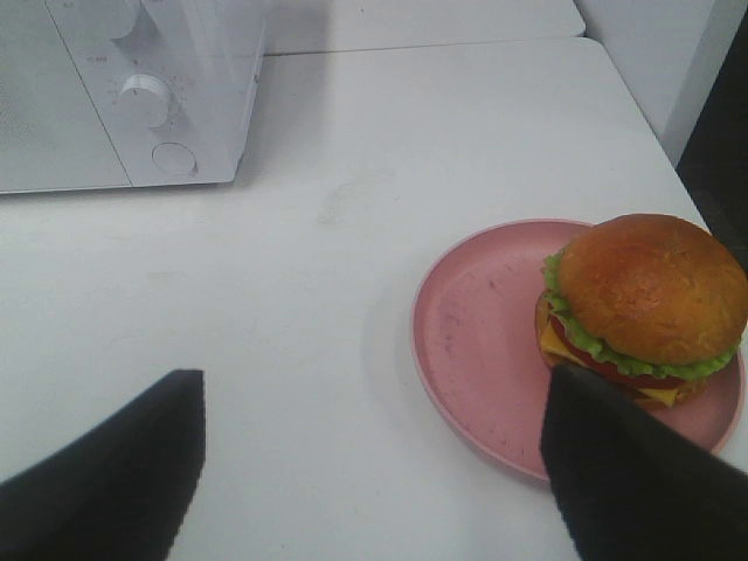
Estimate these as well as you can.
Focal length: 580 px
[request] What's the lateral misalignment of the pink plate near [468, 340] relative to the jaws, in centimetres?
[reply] Right: 7.3 centimetres
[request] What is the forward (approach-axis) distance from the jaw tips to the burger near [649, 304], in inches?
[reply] Roughly 6.9 inches
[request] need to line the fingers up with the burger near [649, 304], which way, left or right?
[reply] Right
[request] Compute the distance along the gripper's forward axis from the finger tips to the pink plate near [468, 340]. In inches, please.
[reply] Roughly 10.5 inches
